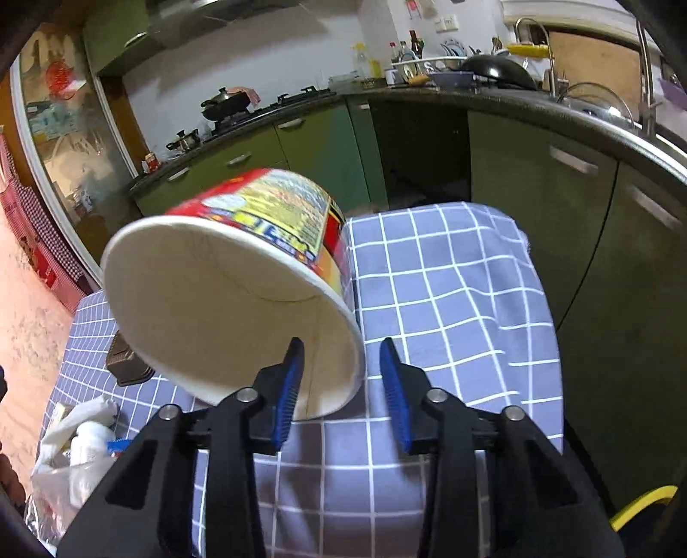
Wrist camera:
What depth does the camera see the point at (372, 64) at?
It's about 136.7cm away.
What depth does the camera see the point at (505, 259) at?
It's about 18.1cm away.
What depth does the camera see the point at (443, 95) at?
It's about 53.6cm away.
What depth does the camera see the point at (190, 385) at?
It's about 14.1cm away.
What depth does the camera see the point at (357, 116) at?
It's about 111.9cm away.
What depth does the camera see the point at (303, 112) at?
It's about 112.9cm away.
